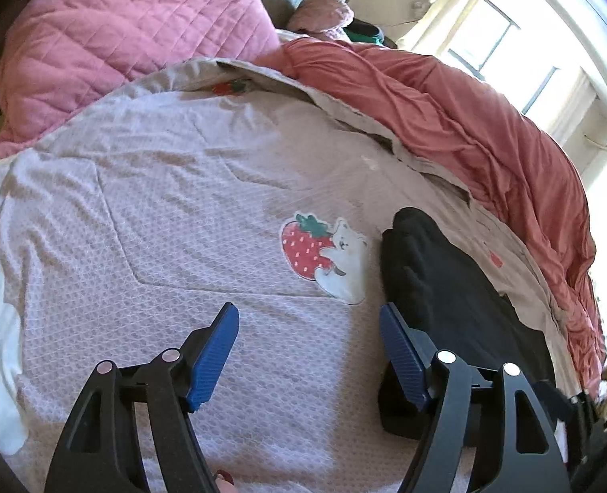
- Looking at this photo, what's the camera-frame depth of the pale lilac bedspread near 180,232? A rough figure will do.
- About 16cm.
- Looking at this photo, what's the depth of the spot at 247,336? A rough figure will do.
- About 13cm.
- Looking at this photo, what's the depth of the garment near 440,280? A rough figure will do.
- About 20cm.
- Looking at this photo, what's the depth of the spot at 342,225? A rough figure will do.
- About 24cm.
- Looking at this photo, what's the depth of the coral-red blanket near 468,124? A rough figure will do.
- About 45cm.
